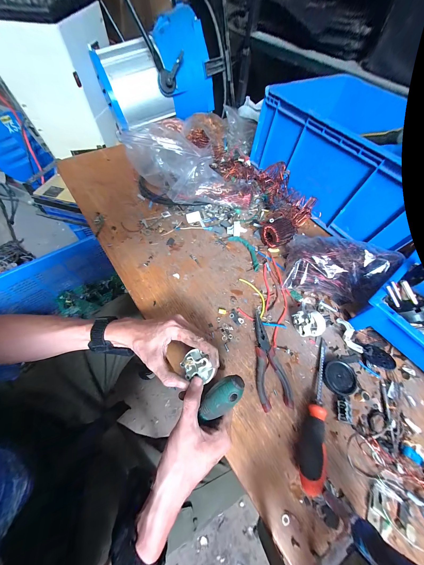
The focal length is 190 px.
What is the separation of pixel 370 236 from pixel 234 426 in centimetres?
47.4

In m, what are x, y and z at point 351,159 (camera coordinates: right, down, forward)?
(0.297, -0.261, 0.408)

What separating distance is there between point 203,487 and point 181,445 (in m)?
0.234

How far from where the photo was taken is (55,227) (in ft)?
4.597

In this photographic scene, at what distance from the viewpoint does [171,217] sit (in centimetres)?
49.0

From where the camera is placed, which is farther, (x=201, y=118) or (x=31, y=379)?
(x=201, y=118)

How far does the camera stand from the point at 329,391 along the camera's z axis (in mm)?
322

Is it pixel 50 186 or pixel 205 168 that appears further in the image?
pixel 50 186

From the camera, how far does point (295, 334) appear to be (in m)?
0.362

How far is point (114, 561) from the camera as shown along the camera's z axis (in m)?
0.198

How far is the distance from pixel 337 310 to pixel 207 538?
38.08 inches

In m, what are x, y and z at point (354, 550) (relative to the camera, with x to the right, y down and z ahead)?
(0.138, 0.261, 0.184)

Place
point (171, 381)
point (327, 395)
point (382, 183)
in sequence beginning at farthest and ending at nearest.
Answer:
point (382, 183) > point (327, 395) > point (171, 381)

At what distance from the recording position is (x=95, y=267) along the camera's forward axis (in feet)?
3.208

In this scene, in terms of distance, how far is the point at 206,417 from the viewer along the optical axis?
249 millimetres

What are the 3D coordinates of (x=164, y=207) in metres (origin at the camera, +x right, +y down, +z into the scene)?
(-0.125, -0.198, 0.500)

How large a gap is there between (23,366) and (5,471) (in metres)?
0.268

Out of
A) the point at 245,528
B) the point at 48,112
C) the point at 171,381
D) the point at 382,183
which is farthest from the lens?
the point at 48,112

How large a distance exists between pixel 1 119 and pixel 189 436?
175.3cm

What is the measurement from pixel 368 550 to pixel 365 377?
8.60 inches

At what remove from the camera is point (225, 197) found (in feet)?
1.564

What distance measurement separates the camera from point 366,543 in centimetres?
17.8

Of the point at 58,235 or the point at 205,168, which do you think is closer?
the point at 205,168
